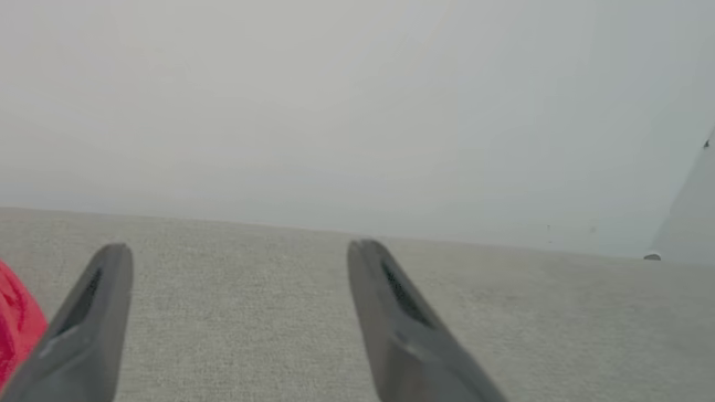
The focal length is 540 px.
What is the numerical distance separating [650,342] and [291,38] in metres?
0.403

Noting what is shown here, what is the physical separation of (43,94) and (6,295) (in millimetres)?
296

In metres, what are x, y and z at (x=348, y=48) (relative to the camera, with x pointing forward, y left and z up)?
(0.585, 0.011, 0.164)

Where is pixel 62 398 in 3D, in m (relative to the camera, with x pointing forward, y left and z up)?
(0.067, 0.039, -0.027)

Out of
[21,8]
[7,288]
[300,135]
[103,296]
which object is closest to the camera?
[103,296]

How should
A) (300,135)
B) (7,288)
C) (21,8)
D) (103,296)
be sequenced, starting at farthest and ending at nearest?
(300,135)
(21,8)
(7,288)
(103,296)

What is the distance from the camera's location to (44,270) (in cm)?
34.1

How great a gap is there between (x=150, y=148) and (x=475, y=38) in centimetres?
37.9

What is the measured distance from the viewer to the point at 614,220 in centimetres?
81.4

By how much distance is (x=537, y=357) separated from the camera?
36.8 cm

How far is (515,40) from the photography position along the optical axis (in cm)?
64.5

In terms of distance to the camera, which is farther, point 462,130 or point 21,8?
point 462,130

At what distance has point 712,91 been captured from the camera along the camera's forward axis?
0.767 metres

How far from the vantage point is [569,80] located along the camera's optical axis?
27.23 inches

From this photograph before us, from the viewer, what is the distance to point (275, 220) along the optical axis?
642 millimetres

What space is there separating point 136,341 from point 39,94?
34.2 centimetres

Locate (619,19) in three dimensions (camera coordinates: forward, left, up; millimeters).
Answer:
(676, -294, 209)

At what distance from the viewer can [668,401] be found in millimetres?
361

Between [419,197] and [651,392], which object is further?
[419,197]

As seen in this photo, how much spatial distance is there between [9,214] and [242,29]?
0.290 metres

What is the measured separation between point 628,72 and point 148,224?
0.595 metres

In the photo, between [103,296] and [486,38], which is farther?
[486,38]

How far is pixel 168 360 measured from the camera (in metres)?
0.292
